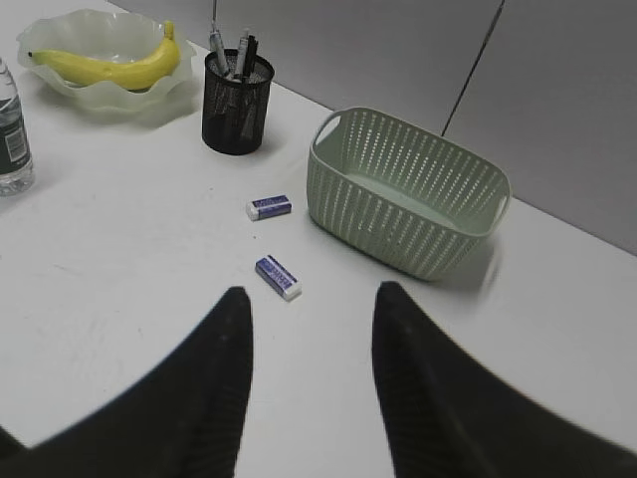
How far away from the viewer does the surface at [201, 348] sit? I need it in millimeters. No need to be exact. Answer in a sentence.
In camera coordinates, the surface at [201, 348] has a depth of 87 mm.
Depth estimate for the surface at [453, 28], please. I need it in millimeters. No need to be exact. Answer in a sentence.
The distance from the camera to the surface at [453, 28] is 601 mm.
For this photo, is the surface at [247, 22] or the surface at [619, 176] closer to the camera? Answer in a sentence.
Comparing the surface at [247, 22] and the surface at [619, 176], the smaller distance from the camera belongs to the surface at [619, 176].
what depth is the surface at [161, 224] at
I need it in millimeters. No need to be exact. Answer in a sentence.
The camera sees the surface at [161, 224] at a depth of 507 mm.
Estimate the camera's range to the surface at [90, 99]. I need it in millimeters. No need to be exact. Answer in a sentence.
As far as I can tell, the surface at [90, 99] is 595 mm from the camera.
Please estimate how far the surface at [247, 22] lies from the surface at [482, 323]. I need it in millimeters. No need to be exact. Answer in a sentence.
The distance of the surface at [247, 22] from the surface at [482, 323] is about 544 mm.
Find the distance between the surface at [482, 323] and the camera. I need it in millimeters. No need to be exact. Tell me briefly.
The surface at [482, 323] is at a depth of 500 mm.
